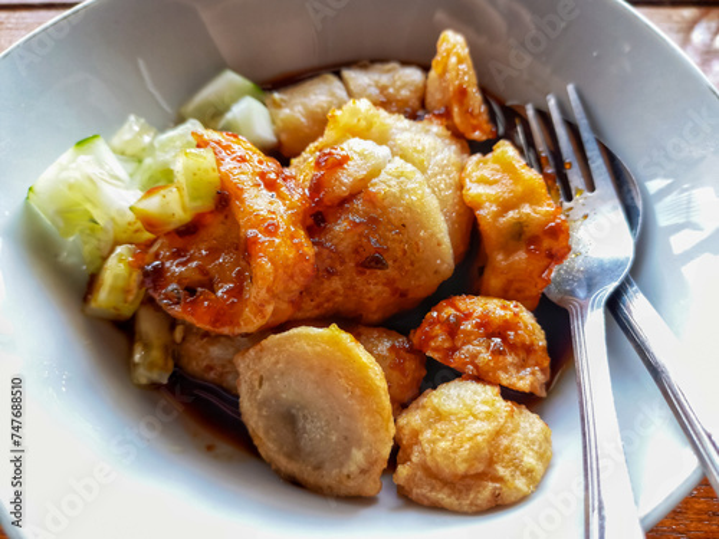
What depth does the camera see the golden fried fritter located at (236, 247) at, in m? 0.285 m.
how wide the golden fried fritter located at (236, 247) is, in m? 0.056 m.
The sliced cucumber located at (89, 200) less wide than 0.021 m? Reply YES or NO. NO.
